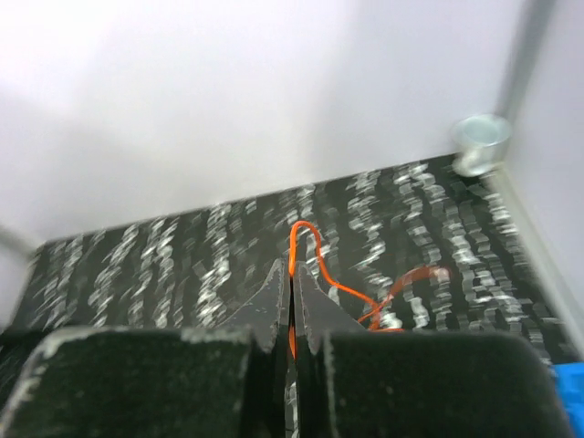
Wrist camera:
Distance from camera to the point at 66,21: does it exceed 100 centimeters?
no
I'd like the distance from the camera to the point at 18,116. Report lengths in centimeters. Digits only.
63.3
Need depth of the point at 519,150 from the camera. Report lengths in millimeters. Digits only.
691
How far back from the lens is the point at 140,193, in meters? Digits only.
0.825
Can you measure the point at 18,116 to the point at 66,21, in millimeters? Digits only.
224
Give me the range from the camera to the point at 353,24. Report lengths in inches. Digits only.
21.7
